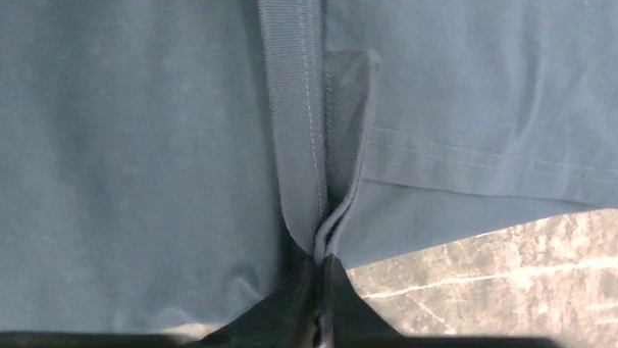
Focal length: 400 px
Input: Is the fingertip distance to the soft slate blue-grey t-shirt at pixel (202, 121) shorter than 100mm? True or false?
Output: True
